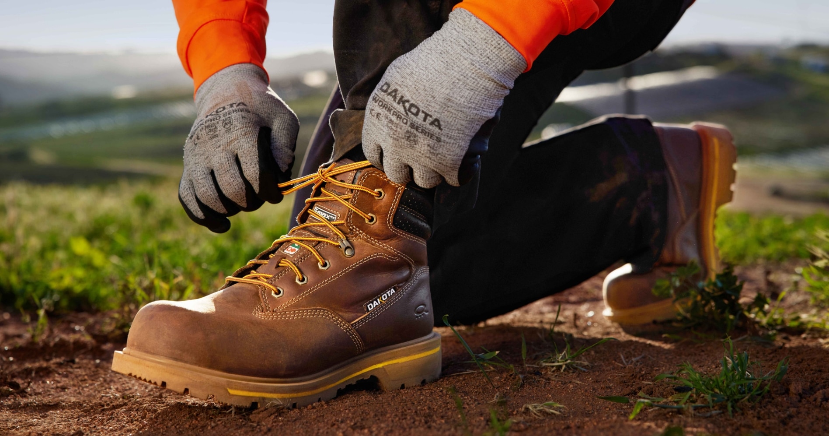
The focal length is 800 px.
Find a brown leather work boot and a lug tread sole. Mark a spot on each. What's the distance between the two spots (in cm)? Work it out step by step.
Brown leather work boot: at (306, 304), depth ≈ 74.1 cm
Lug tread sole: at (288, 389), depth ≈ 71.3 cm
Gap in the image plane ≈ 7.4 cm
Depth gap = 74.1 − 71.3 = 2.8 cm
Distance = √(gap in the image plane² + depth gap²) = √(7.4² + 2.8²) = 7.9 cm
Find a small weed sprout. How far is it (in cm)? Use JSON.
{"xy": [713, 386], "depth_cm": 65.5}
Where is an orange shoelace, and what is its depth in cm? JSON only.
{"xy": [322, 222], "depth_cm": 77.3}
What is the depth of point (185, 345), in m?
0.70
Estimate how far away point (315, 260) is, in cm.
75.7
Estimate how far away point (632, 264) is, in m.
0.98
